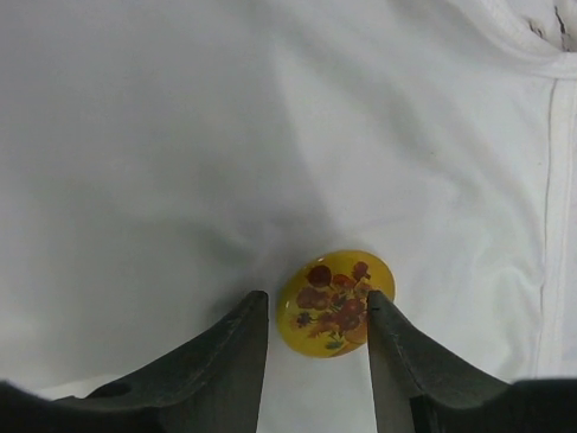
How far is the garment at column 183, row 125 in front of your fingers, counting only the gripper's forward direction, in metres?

0.028

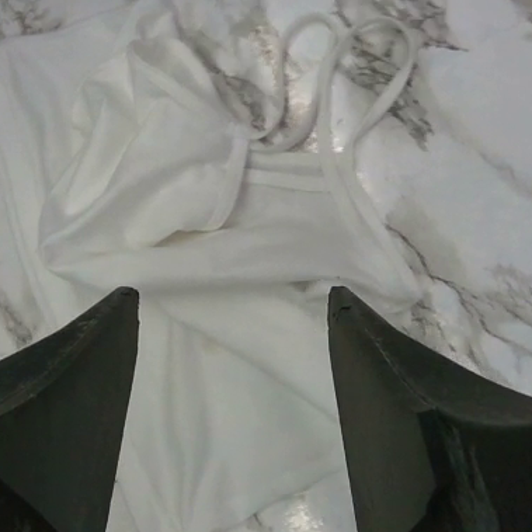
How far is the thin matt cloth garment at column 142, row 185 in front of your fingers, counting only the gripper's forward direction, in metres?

0.125

